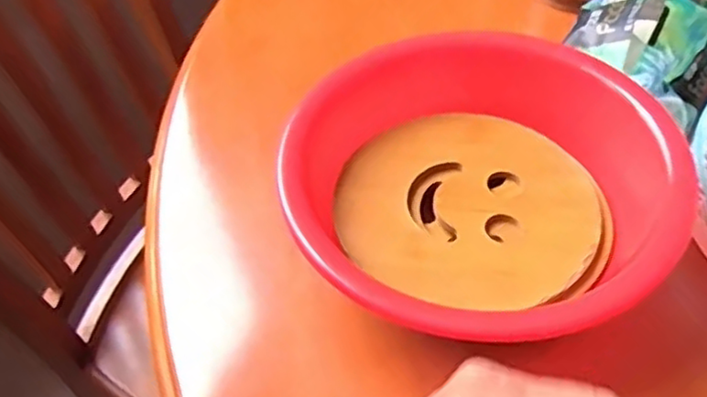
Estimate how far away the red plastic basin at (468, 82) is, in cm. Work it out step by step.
Opposite edges: (278, 189), (697, 189)
True size ~ 25.3 cm
Size in pixels = 697 - 278 = 419 px
Focal length ~ 670 px
Depth = focal length * true size / size in pixels = 670 * 25.3 / 419 = 40.5 cm
